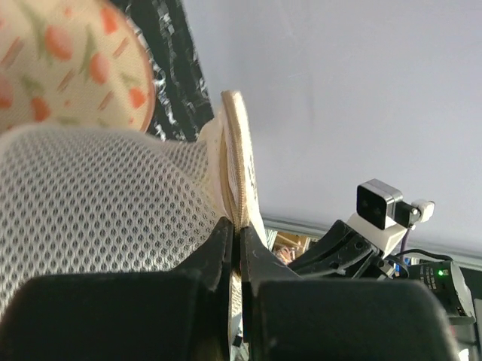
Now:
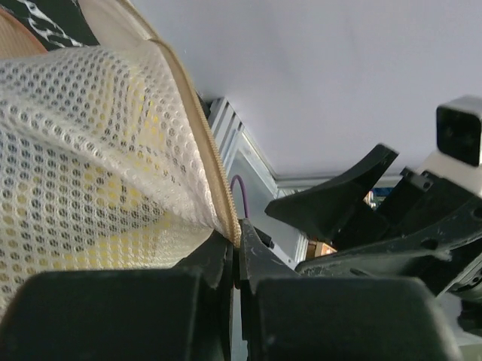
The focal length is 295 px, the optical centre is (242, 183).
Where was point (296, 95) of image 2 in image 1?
[298, 152]
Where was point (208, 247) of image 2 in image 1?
on the gripper
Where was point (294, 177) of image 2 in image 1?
[270, 216]
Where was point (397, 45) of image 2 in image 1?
[388, 139]
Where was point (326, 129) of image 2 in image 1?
[312, 184]
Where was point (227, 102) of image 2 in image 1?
hidden
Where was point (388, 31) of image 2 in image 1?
[385, 128]
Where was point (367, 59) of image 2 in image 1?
[363, 141]
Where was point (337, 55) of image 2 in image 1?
[342, 132]
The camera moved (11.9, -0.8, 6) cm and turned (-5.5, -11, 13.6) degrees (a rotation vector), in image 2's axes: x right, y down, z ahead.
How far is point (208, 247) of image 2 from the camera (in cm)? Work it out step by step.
In image 1: it moves with the camera, so can't triangulate
Estimated depth ≈ 9.8 cm
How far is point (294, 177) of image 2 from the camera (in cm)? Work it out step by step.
In image 1: (270, 216)
Lens distortion: small
Without the rotation = (270, 216) rotated by (5.5, 11, -13.6) degrees = (332, 174)
Shift in x = 332 − 294 = 38 px
Pixels from centre = 332 − 242 = 90 px
Depth = (focal length × move right − pixels from centre × move ahead) ÷ shift = (295 × 11.9 − 90 × 6) ÷ 38 = (3510.5 − 540) ÷ 38 = 2970.5 ÷ 38 = 78.2 cm
